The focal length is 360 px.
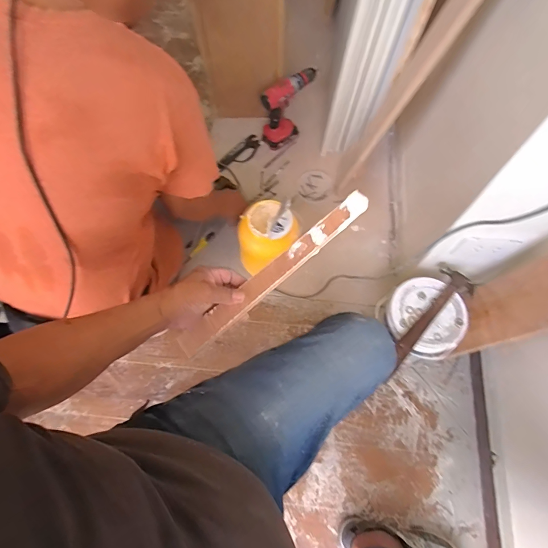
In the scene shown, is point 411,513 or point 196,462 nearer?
point 196,462

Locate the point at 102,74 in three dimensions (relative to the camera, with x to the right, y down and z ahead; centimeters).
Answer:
(-22.6, -26.2, 47.8)

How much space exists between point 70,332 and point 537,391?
90.6cm

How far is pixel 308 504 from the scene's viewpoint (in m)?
0.873

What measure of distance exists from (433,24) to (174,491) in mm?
877

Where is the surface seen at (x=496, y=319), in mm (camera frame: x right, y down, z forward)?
(484, 99, 791)

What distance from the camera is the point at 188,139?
0.607m

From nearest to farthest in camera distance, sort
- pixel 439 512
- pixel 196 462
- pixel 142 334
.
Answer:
pixel 196 462
pixel 142 334
pixel 439 512

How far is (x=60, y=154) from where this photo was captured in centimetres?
48.8

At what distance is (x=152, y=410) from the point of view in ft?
1.697

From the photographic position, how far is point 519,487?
2.569 ft

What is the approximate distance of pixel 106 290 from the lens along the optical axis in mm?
659

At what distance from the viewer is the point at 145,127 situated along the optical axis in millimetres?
528

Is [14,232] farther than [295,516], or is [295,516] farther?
[295,516]

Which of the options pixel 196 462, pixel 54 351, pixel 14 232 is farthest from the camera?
pixel 14 232

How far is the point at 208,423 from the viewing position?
1.578 feet

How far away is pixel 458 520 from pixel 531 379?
38.0 cm

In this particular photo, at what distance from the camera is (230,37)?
1.062 m

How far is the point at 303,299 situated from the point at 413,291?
12.24 inches

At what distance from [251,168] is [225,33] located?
15.18 inches

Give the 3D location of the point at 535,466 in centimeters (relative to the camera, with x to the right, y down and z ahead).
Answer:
(54.9, 40.3, 76.3)

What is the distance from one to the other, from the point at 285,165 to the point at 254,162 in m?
0.104
